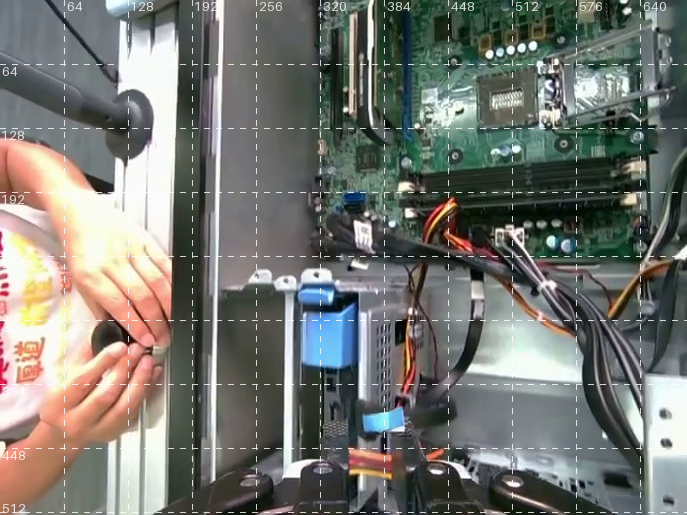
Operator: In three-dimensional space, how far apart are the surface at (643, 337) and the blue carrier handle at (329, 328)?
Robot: 7.1 inches
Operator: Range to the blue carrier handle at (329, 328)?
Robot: 8.3 inches
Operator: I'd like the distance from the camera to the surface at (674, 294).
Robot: 8.1 inches
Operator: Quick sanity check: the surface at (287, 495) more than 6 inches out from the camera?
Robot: nope
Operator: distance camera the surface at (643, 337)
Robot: 9.4 inches
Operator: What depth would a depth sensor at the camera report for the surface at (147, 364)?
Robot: 17.3 inches
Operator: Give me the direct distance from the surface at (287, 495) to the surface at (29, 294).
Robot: 25.5 inches
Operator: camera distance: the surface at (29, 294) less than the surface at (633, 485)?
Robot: nope
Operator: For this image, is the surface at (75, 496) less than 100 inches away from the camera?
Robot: yep
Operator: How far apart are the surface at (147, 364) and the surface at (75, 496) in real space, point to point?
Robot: 74.7 inches
